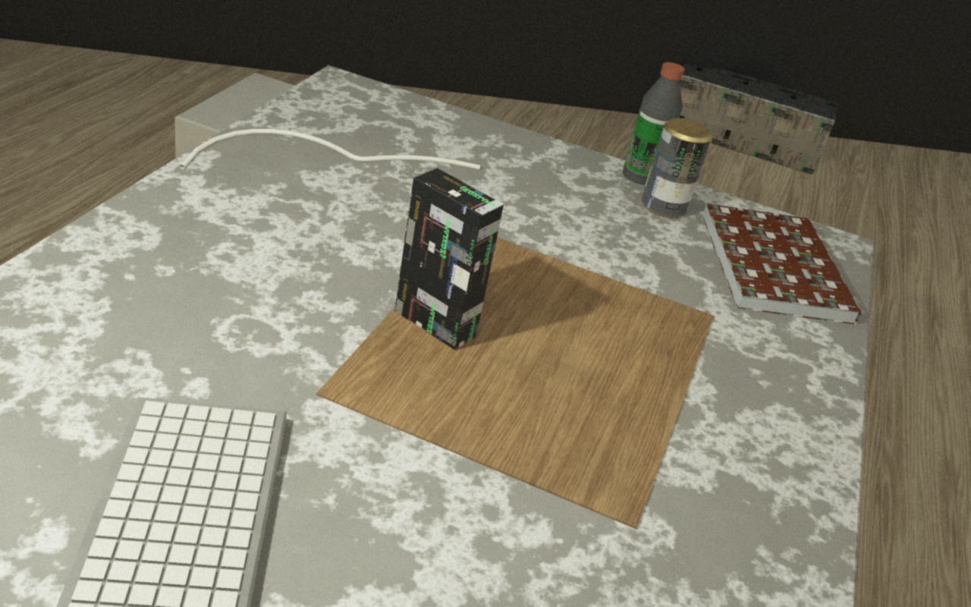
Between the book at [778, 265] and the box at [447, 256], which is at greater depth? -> the book
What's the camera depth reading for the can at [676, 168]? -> 1.25 m
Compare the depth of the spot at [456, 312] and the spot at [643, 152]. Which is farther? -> the spot at [643, 152]
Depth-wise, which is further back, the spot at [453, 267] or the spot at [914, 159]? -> the spot at [914, 159]
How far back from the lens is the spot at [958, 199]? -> 3.38 m
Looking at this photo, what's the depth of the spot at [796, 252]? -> 1.24 m
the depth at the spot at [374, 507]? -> 0.79 m
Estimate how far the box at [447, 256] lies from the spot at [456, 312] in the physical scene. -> 0.06 m
